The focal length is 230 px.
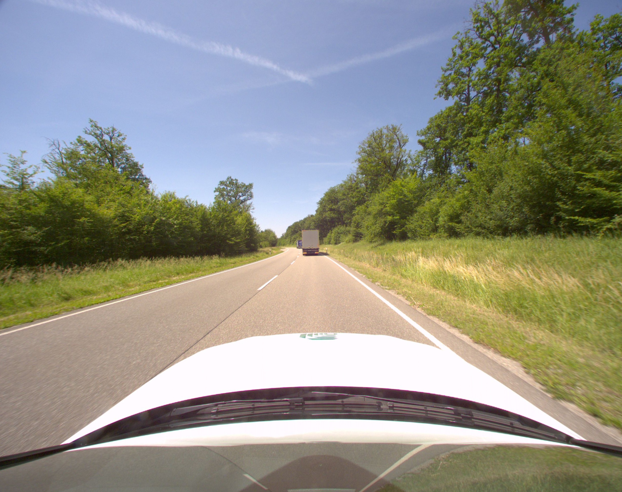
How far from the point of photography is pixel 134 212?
1826 centimetres

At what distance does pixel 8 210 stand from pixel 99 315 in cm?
1155

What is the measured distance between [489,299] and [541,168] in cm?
640

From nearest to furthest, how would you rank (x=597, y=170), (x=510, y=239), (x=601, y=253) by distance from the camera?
(x=601, y=253) < (x=597, y=170) < (x=510, y=239)

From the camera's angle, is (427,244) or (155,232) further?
(155,232)

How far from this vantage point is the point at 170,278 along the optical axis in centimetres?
1207

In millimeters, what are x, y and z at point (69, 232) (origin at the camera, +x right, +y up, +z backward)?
(-14029, 682, -13292)

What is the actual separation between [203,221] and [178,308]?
26.6 meters

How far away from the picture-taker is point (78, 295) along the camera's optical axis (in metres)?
8.29

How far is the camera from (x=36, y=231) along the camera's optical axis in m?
13.8

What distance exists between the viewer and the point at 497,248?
9.38 metres

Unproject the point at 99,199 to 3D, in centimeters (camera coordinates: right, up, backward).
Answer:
(-1533, 314, -1655)

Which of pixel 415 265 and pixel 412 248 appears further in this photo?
pixel 412 248

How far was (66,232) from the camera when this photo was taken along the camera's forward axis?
43.4 ft

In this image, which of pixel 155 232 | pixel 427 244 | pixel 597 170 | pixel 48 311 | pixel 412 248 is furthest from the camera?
pixel 155 232

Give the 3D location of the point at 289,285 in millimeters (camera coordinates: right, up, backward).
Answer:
(-1013, -1574, -9154)

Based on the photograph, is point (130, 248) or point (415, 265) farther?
point (130, 248)

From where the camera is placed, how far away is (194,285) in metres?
9.64

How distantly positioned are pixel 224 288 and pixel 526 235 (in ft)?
41.6

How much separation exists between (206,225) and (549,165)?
32038mm

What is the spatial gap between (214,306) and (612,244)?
1093 centimetres

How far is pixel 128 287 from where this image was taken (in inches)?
397

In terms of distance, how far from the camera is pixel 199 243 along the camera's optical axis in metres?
29.0
